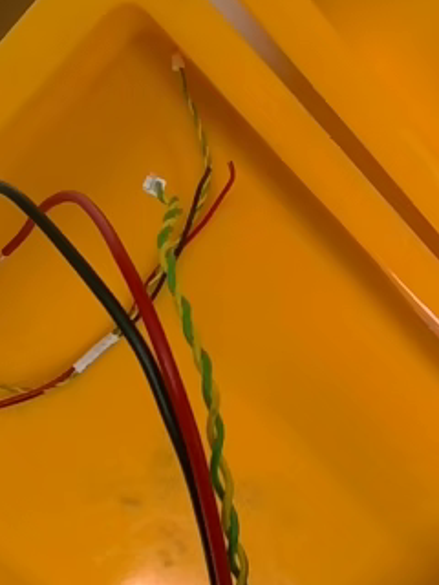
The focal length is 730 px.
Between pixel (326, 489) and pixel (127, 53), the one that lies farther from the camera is pixel (326, 489).
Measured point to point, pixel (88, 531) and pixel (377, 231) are 20.8 centimeters apart.
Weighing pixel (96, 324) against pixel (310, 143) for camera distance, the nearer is pixel (310, 143).
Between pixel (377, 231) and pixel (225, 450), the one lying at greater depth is pixel (225, 450).
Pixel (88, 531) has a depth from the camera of 34.1 centimeters.
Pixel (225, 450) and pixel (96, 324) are 8.2 centimeters apart.
